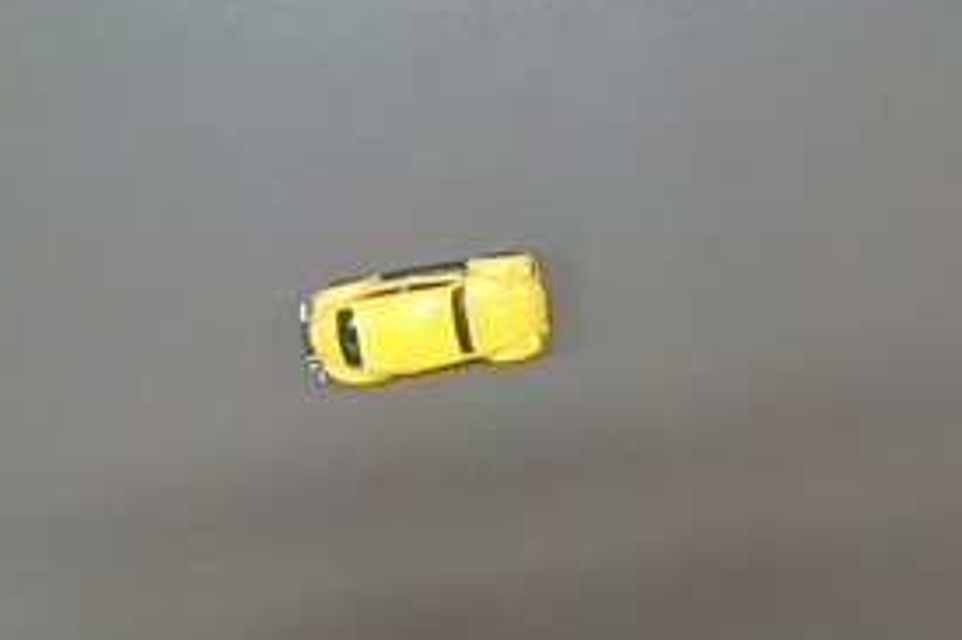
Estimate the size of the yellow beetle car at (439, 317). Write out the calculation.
Physical span ≈ 10.9 cm
Edge pixels: (302, 338), (548, 302)
Span in pixels = √((548 - 302)² + (338 - 302)²) = 249 px
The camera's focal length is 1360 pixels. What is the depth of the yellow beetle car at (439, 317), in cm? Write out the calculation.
Distance from the camera = focal length × physical span / span in pixels = 1360 × 10.9 / 249 = 59.5 cm
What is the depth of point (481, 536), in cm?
63.9
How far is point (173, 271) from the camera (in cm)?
61.2
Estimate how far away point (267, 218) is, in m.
0.61
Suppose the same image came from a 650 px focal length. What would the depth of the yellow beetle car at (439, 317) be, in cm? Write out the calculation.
Distance from the camera = focal length × physical span / span in pixels = 650 × 10.9 / 249 = 28.5 cm
